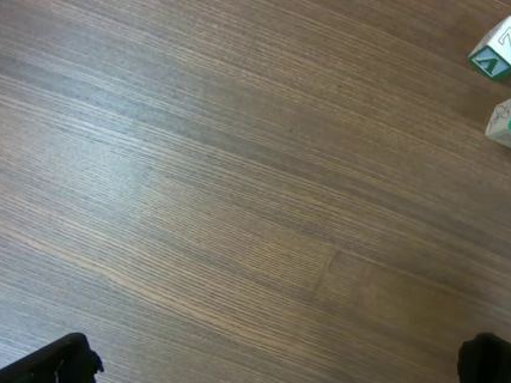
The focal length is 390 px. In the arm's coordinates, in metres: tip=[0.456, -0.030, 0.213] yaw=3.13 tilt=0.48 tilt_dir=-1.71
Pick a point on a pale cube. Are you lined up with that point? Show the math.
Pale cube: pixel (506, 43)
Spot straight below the gripper: (262, 261)
Gap right in the picture ≈ 0.190 m
Gap up in the picture ≈ 0.176 m
Picture right, in the arm's axes = (cos(yaw), sin(yaw)) = (cos(3.13), sin(3.13)) = (-1.000, 0.012)
Picture up, in the arm's axes = (-sin(yaw), cos(yaw)) = (-0.012, -1.000)
Move = gap right · picture right + gap up · picture up = 0.190 · (-1.000, 0.012) + 0.176 · (-0.012, -1.000) = (-0.192, -0.174) m
Target = tip + move = (0.456, -0.030) + (-0.192, -0.174) = (0.264, -0.204) m
Length of the move = √((-0.192)² + (-0.174)²) = 0.259 m
Lined up (within 0.02 m)? 0.259 ≥ 0.02, so no
